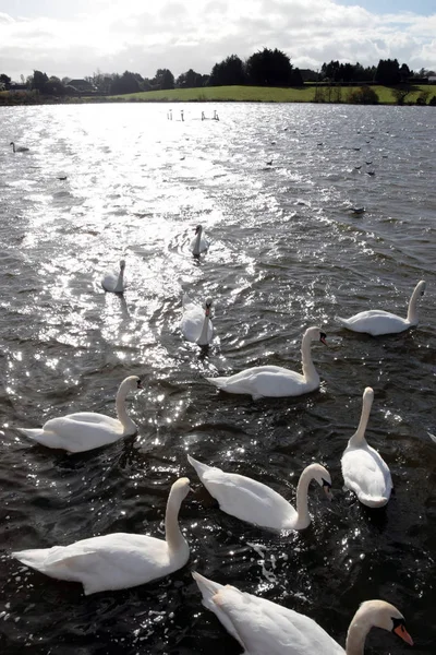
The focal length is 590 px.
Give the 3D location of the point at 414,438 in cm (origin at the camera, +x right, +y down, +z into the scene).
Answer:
(266, 150, 805)

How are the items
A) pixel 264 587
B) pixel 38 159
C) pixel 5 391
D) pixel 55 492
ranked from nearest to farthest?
pixel 264 587 → pixel 55 492 → pixel 5 391 → pixel 38 159

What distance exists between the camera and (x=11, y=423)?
819 cm

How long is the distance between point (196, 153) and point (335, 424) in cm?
3401

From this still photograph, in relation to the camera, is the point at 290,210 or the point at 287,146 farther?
the point at 287,146

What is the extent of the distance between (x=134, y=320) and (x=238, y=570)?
6.61m

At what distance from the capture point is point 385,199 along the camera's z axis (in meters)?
23.3

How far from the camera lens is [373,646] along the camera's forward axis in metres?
5.18

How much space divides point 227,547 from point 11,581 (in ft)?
7.02

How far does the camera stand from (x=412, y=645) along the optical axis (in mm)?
5105

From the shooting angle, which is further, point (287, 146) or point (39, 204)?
point (287, 146)

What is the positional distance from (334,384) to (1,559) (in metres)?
5.50

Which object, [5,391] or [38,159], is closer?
[5,391]

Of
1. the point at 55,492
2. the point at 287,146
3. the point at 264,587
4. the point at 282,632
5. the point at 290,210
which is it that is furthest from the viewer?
the point at 287,146

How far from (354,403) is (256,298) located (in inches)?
178

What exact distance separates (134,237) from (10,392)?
9.34m

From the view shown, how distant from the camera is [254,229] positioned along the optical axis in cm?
1852

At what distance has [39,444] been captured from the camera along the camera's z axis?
777 cm

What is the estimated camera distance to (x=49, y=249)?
16.1 meters

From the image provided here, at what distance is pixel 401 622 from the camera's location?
4.74 metres

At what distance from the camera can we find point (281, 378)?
8.88m

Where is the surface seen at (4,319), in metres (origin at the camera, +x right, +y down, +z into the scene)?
(-4.13, -0.16, 11.54)

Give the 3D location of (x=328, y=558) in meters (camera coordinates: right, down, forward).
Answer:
(1.13, 2.36, 6.08)
